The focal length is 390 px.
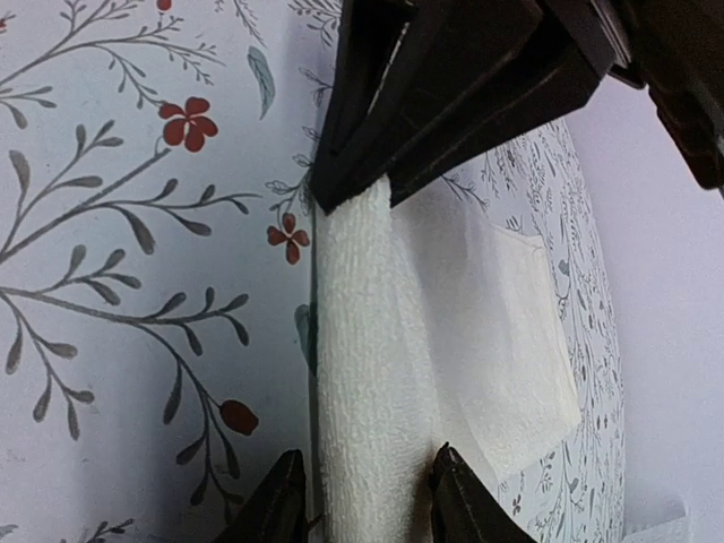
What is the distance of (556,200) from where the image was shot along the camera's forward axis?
352 millimetres

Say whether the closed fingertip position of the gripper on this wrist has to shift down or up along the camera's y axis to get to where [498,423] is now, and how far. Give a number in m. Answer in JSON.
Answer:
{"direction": "down", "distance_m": 0.023}

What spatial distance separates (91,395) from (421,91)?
0.317 ft

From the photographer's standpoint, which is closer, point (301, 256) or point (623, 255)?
point (301, 256)

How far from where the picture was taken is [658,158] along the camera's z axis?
0.46 meters

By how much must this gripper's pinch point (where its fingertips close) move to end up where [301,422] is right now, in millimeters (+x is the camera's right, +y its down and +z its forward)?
(-19, -9, 9)

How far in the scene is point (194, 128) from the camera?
0.324 feet

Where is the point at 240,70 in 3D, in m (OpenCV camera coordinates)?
(-0.042, -0.067, 0.115)

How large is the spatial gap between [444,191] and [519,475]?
16.1 cm

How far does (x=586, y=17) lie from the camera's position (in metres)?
0.07

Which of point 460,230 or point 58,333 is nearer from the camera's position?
point 58,333

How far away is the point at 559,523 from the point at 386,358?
0.24m

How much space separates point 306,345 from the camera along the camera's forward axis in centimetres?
11.0

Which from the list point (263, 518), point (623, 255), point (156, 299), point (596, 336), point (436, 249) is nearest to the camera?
point (263, 518)

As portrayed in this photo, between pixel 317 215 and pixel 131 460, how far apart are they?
8.9 cm

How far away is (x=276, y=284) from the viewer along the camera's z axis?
108 millimetres

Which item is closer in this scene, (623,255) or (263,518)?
(263,518)

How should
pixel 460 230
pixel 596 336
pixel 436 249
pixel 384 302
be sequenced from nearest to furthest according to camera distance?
pixel 384 302
pixel 436 249
pixel 460 230
pixel 596 336

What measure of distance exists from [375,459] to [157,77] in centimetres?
12.2

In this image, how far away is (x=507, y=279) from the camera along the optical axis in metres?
0.21

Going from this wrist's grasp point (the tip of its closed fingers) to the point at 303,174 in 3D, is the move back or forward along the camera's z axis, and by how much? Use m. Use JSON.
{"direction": "forward", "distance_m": 0.031}

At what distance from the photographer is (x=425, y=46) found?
66 millimetres

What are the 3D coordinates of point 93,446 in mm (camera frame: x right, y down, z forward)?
(-58, 38, 63)

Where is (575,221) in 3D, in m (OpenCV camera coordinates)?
(0.246, -0.055, 0.400)

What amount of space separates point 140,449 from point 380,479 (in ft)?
0.19

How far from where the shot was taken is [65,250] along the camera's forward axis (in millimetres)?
68

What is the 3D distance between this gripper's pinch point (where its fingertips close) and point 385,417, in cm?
1.5
